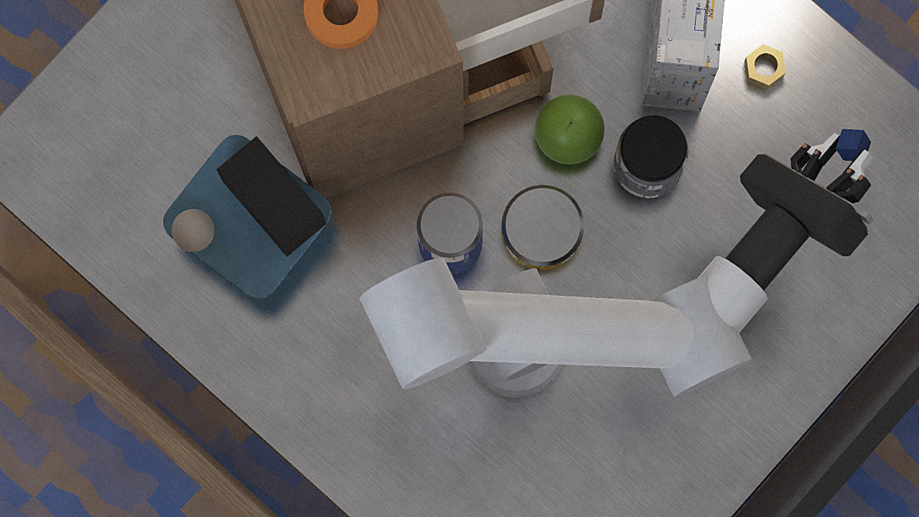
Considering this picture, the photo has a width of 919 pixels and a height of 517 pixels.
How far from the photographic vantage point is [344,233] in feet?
9.307

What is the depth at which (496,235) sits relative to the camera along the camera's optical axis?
283.6 centimetres

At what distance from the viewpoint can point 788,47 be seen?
2.865 m

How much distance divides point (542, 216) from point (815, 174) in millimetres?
396

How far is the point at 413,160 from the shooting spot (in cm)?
282.9

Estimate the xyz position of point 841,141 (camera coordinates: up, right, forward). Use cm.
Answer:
(10.7, 34.7, 247.8)

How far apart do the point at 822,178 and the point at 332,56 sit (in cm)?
63.2

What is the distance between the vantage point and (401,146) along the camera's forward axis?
2729mm

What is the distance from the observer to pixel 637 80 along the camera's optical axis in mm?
2860

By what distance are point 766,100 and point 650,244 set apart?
196mm

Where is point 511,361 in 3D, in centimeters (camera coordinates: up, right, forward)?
(-8.8, 4.4, 232.7)

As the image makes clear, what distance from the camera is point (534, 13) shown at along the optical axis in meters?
2.502

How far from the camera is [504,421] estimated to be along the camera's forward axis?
280.7 cm

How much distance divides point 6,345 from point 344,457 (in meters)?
0.823

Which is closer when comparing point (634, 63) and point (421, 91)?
point (421, 91)

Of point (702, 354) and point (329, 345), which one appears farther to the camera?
point (329, 345)

